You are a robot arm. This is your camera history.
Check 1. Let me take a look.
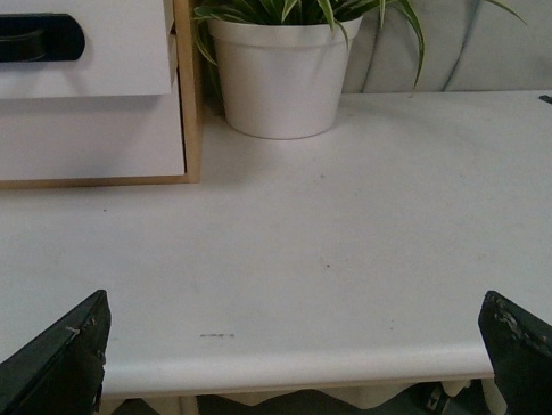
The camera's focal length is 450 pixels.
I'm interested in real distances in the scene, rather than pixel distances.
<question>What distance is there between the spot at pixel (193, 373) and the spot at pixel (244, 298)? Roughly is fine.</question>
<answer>around 7 centimetres</answer>
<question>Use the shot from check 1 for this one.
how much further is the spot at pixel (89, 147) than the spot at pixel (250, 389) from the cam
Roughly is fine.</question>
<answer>around 14 centimetres</answer>
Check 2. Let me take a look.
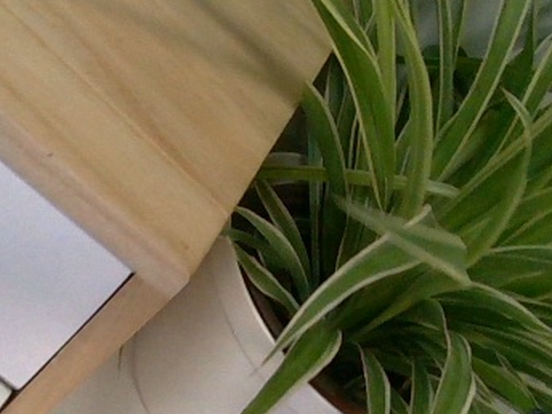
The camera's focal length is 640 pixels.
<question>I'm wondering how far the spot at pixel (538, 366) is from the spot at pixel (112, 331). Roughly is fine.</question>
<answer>around 20 centimetres</answer>
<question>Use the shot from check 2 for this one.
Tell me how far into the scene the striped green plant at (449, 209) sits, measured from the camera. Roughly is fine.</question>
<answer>around 27 centimetres</answer>
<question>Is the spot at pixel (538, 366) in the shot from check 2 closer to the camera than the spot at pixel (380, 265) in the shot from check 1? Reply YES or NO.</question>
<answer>YES</answer>
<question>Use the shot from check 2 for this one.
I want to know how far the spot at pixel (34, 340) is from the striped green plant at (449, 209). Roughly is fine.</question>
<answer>around 17 centimetres</answer>
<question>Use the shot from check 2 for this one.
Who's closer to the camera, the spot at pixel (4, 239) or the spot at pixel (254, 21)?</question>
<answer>the spot at pixel (4, 239)</answer>
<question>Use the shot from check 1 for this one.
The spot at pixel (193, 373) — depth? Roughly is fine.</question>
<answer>around 27 centimetres</answer>
